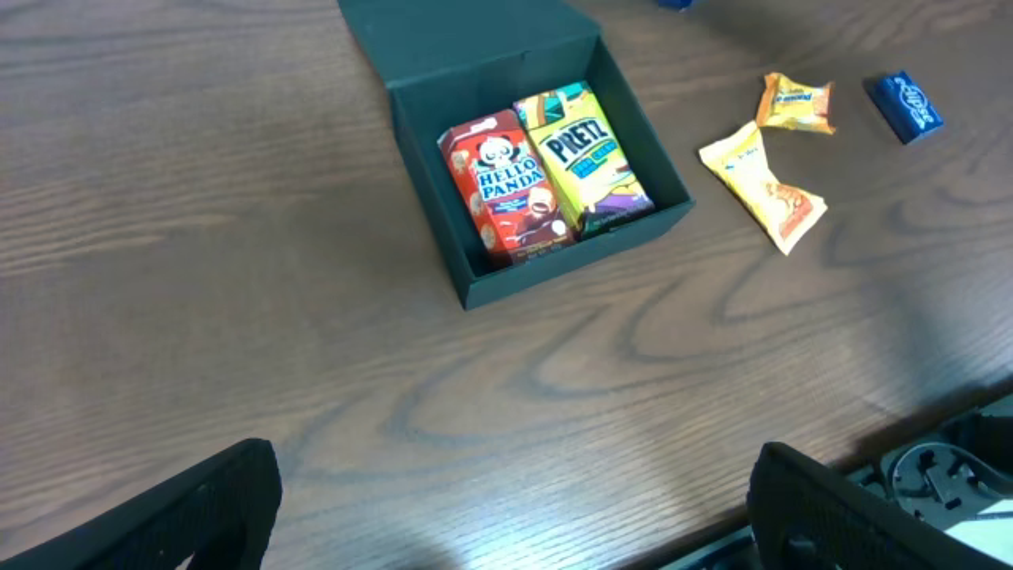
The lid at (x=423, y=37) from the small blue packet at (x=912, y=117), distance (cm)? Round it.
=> 52 centimetres
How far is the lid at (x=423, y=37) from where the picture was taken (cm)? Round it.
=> 45 centimetres
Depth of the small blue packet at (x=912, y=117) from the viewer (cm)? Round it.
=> 54 centimetres
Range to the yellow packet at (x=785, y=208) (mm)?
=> 497 millimetres
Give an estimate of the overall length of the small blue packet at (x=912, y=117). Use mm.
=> 77 millimetres
